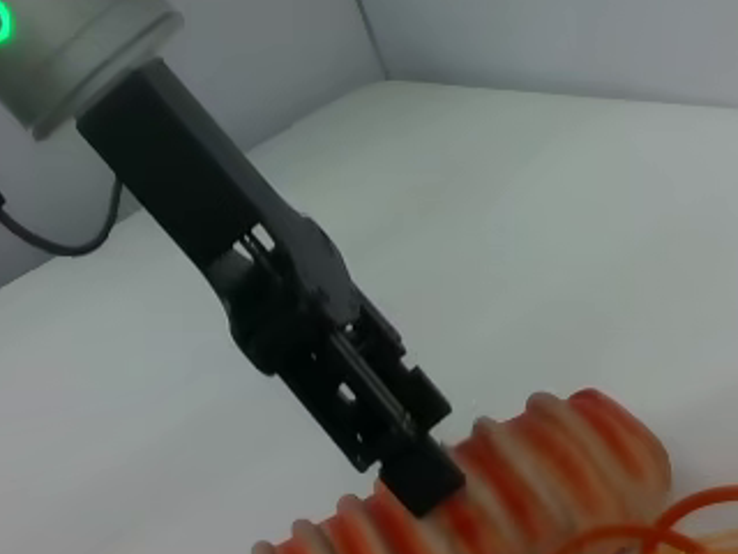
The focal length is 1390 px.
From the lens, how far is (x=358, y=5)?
1.035m

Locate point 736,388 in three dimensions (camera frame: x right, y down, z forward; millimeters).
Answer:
(124, 37, 484)

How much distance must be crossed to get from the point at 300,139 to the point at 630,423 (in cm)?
55.9

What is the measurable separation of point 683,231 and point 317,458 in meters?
0.187

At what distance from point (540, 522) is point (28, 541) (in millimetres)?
262

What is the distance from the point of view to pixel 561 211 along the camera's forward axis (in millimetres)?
675

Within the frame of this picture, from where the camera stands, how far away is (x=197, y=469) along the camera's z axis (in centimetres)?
58.2

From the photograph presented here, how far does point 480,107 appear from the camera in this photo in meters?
0.872

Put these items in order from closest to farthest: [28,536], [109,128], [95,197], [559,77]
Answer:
[109,128] < [28,536] < [559,77] < [95,197]

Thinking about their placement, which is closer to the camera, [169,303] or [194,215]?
[194,215]

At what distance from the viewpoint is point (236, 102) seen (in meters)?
1.009

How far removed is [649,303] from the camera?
56.1 cm

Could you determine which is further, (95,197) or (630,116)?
(95,197)

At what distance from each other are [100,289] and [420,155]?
209 mm

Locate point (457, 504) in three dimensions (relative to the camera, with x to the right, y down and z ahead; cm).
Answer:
(2.5, 6.5, 40.8)

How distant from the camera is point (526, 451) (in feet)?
1.385

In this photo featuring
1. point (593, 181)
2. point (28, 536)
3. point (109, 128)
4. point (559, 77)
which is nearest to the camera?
point (109, 128)

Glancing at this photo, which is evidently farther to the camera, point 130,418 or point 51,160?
point 51,160

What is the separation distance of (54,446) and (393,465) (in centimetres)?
31.3

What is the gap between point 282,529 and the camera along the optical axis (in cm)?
51.6

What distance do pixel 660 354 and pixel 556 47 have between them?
344 millimetres

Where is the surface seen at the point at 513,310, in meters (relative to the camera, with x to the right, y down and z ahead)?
(0.061, 0.014, 0.601)

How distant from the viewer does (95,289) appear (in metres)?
0.839
